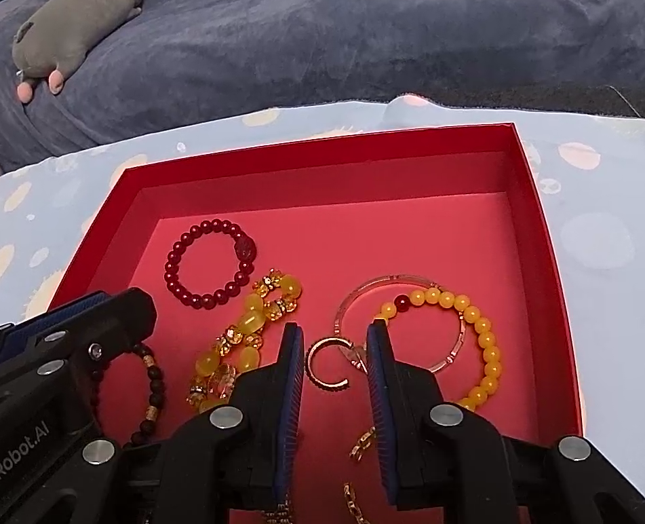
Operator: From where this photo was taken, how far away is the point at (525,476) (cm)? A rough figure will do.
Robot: 7 cm
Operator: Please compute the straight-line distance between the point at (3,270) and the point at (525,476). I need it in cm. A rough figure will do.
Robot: 43 cm
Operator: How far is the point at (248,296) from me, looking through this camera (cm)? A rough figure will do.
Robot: 22 cm
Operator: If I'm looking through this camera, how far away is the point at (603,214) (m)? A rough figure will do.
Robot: 0.20 m
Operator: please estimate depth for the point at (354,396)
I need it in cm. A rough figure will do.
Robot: 18 cm
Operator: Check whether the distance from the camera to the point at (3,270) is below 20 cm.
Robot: no
